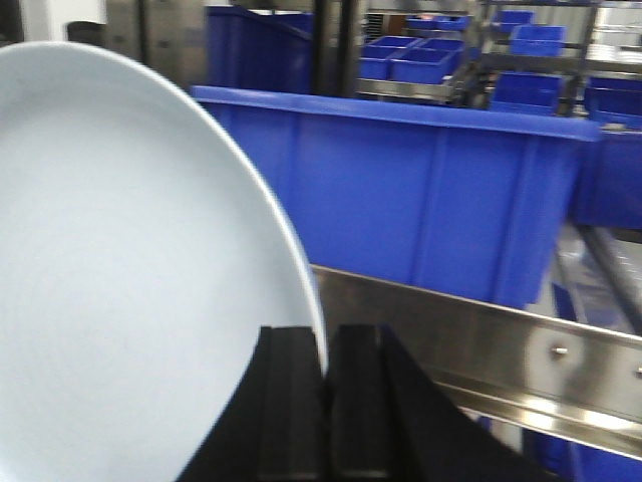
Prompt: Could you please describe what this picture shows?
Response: A smooth, rounded white object fills the left foreground beside a dark shape at the bottom edge, with a metal surface or frame and blurry blue bins behind it.

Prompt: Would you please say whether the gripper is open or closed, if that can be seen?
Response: It can't be clearly told from this photo whether the gripper is open or closed.

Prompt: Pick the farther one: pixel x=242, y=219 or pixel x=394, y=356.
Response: pixel x=242, y=219

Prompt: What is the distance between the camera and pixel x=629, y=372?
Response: 39.4 cm

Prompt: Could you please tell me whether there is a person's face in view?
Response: No, there isn't.

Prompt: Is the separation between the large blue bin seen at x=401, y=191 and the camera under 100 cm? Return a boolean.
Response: true

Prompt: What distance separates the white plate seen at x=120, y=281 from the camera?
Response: 16.8 cm

